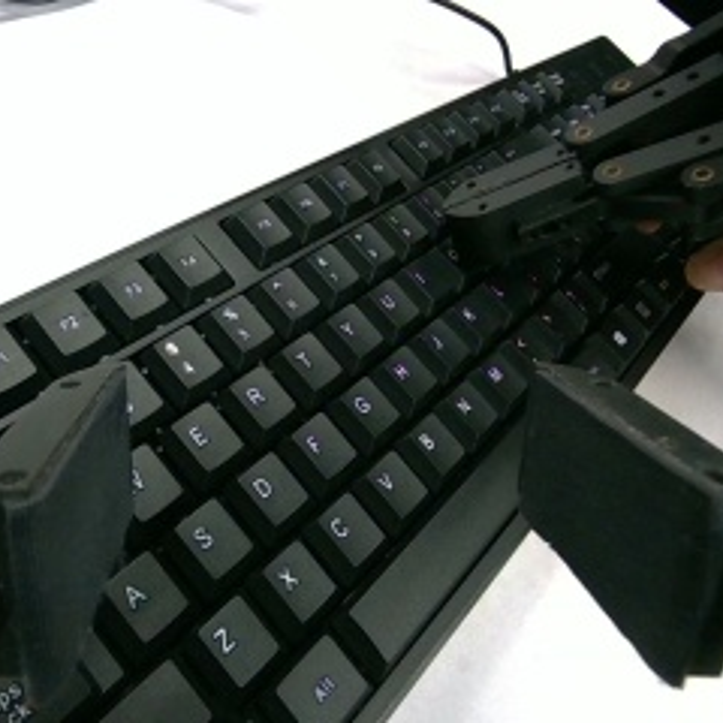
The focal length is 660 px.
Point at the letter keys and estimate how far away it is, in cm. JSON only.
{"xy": [299, 375], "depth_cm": 17.1}
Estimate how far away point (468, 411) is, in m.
0.19
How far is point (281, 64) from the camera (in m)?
0.28
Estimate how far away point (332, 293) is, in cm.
18.9
